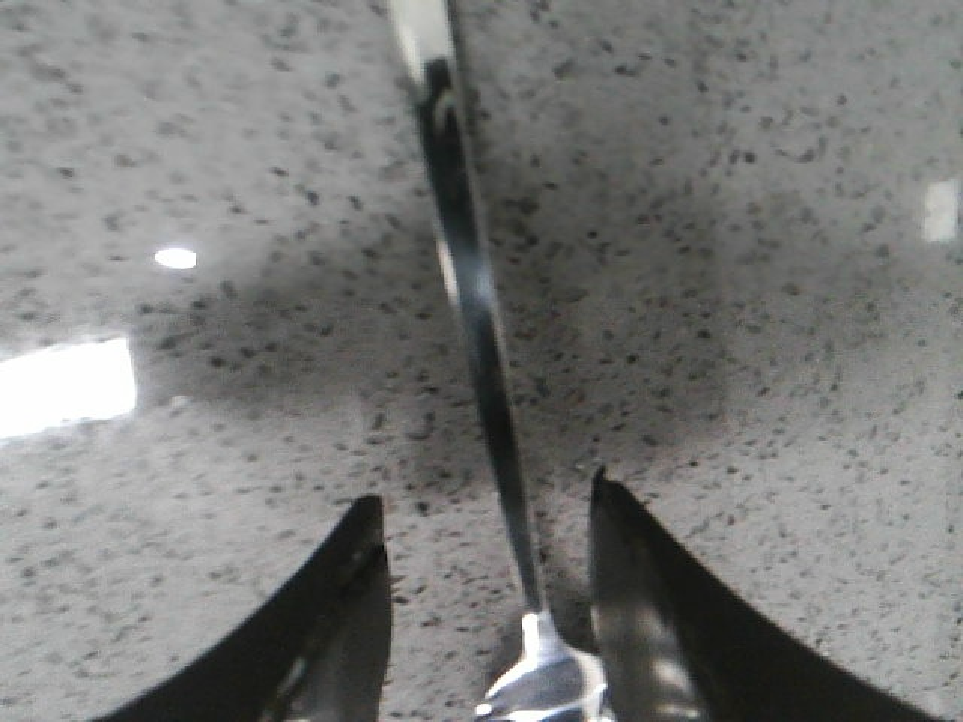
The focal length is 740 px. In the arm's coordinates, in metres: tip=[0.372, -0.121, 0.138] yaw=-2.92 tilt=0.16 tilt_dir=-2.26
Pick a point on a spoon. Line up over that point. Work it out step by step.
Spoon: pixel (479, 324)
Where the gripper would land: (475, 470)
Offset right in the image ≈ 0.001 m
Offset up in the image ≈ 0.030 m
Image right, in the arm's axes = (cos(yaw), sin(yaw)) = (cos(-2.92), sin(-2.92)) = (-0.976, -0.220)
Image up, in the arm's axes = (-sin(yaw), cos(yaw)) = (0.220, -0.976)
Move = offset right · image right + offset up · image up = 0.001 · (-0.976, -0.220) + 0.030 · (0.220, -0.976) = (0.006, -0.029) m
Goal = tip + move = (0.372, -0.121) + (0.006, -0.029) = (0.378, -0.150) m
Length of the move = √(0.006² + (-0.029)²) = 0.030 m
Lined up before the move (within 0.02 m)? 0.030 ≥ 0.02, so no
